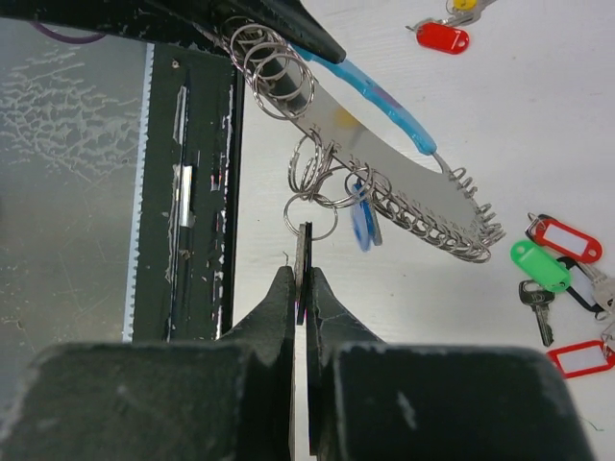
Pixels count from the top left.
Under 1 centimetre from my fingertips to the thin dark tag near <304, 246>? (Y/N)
N
